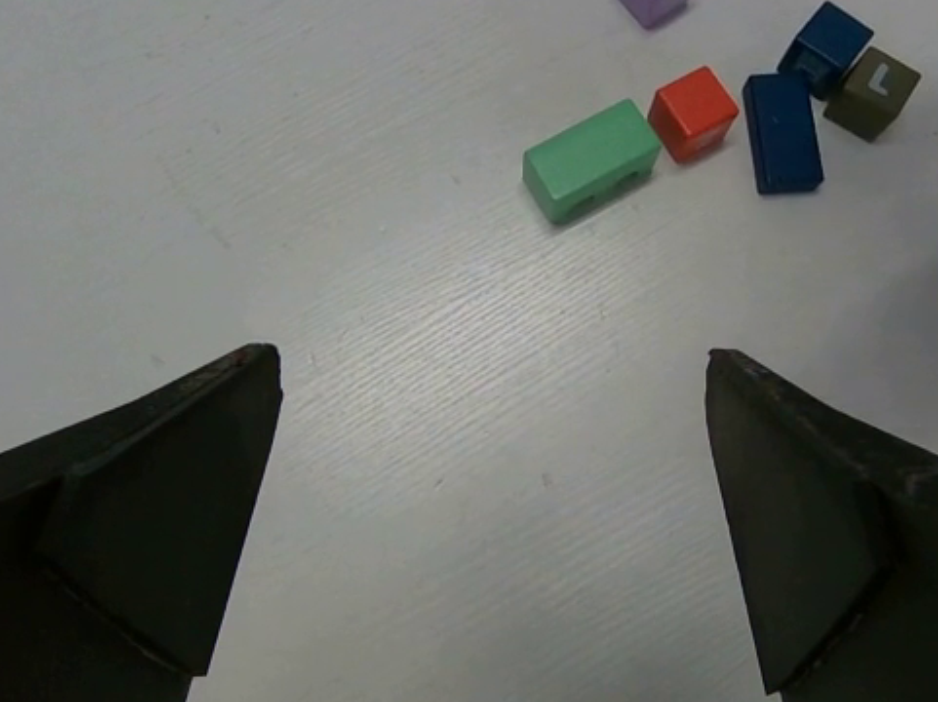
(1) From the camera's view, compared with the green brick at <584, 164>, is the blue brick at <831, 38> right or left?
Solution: right
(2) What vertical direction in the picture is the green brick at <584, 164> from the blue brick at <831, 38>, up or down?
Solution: down
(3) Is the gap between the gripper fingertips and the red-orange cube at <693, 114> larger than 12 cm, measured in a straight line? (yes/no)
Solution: yes
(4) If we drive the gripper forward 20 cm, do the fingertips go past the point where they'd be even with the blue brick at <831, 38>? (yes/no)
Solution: no
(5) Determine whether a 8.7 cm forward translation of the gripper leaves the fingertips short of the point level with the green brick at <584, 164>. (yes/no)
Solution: yes
